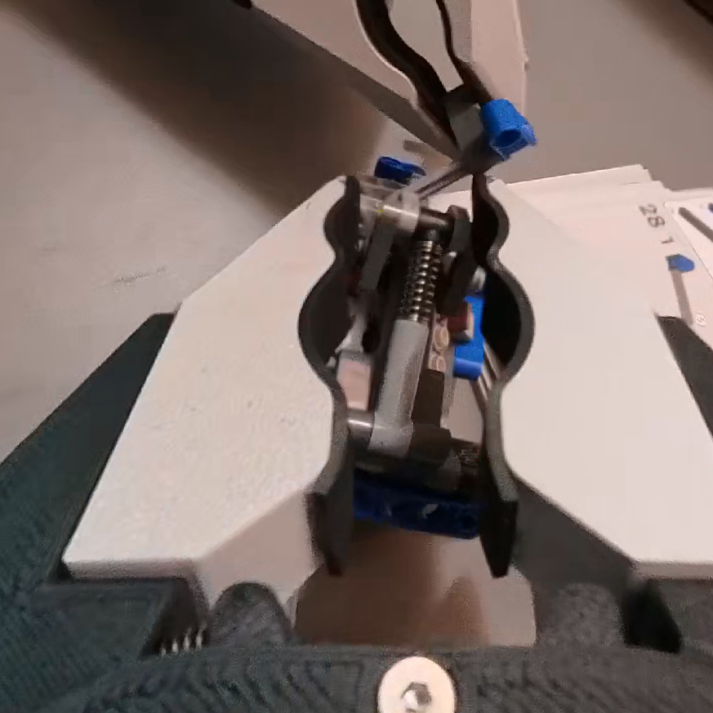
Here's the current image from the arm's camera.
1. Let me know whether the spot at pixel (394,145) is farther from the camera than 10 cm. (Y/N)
Y.
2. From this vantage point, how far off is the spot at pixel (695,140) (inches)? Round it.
It's 10 in away.
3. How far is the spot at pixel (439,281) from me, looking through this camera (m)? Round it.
0.14 m or so.
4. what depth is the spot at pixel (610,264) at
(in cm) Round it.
21 cm or so.
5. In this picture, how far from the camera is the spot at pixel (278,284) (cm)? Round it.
Close to 10 cm.
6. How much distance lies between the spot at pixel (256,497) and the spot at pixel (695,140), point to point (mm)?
approx 255 mm
